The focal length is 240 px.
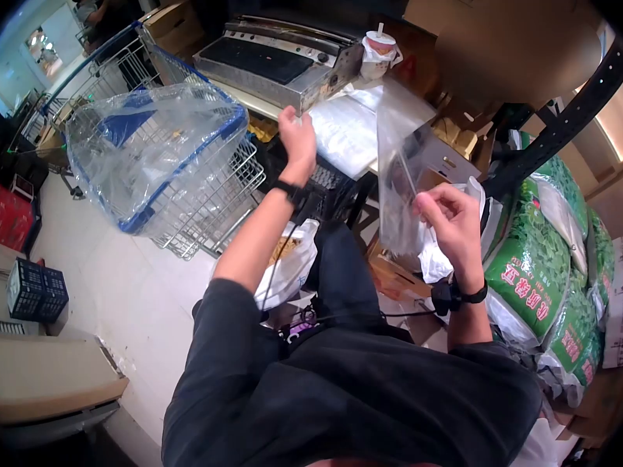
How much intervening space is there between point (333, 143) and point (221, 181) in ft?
0.97

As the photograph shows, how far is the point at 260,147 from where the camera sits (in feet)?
2.83

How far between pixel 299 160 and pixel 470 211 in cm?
28.6

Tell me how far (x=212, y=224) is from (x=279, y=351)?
0.42 metres

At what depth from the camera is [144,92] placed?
47.8 centimetres

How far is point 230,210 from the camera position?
71.2cm

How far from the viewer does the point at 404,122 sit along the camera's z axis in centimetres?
59.0

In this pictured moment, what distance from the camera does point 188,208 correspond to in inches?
20.67

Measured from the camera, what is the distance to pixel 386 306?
47.92 inches

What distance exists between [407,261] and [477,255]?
0.62m

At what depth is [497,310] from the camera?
576mm

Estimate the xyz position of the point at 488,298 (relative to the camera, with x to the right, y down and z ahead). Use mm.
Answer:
(568, 208, 592)

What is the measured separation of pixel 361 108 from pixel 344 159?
18.6 cm

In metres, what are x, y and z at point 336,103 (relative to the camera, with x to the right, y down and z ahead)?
(0.071, -0.360, 0.595)

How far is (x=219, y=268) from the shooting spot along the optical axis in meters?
0.35

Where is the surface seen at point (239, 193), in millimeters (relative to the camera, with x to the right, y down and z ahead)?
(-217, -123, 700)

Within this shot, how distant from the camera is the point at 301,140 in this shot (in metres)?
0.41
